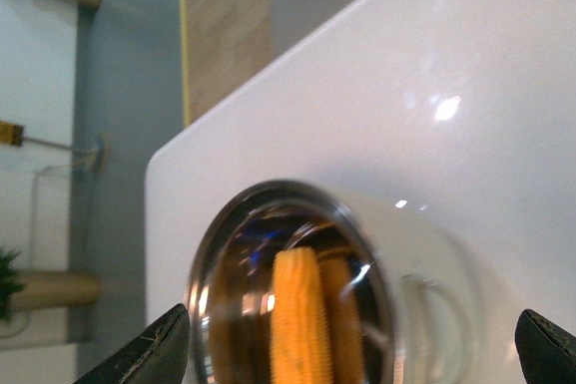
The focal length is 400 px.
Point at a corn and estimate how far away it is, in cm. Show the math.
Pixel: (300, 348)
Endpoints: (272, 340), (328, 337)
Apparent span = sqrt((328 - 272)^2 + (340 - 337)^2) = 56 px
True span ≈ 4.6 cm
Depth = focal length * true span / apparent span = 400 * 4.6 / 56 = 32.9 cm
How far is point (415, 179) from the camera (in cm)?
40.3
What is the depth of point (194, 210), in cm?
64.9
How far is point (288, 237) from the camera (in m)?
0.369
